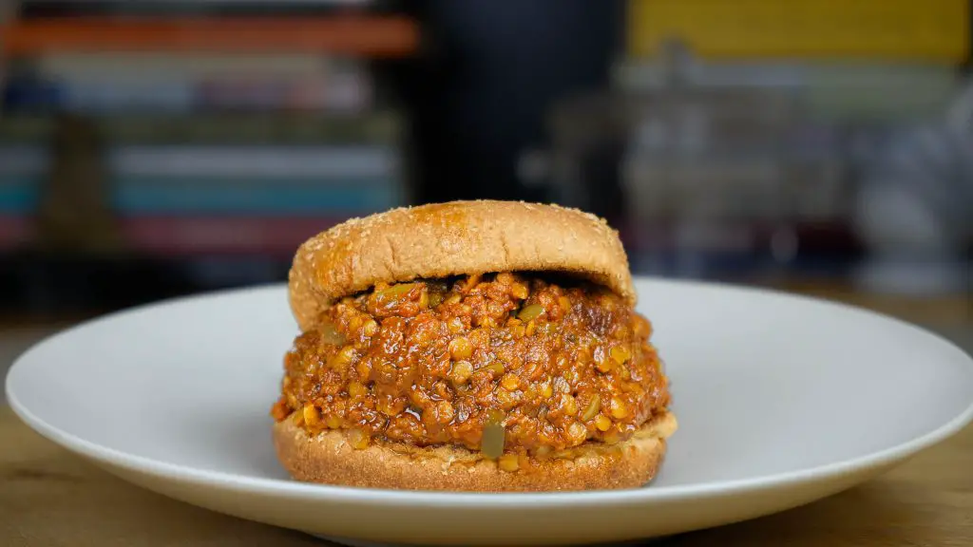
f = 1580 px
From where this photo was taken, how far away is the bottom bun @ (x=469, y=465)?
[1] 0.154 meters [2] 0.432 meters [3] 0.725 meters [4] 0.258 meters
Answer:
[2]
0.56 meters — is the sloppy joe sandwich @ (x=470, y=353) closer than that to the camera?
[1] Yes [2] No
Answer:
[1]
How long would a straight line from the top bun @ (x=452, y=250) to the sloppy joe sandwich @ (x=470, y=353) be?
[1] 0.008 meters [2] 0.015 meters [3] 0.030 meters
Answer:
[3]
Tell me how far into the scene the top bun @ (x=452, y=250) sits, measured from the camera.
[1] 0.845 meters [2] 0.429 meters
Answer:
[2]
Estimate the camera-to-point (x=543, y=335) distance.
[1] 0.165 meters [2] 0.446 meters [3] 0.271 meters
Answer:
[2]
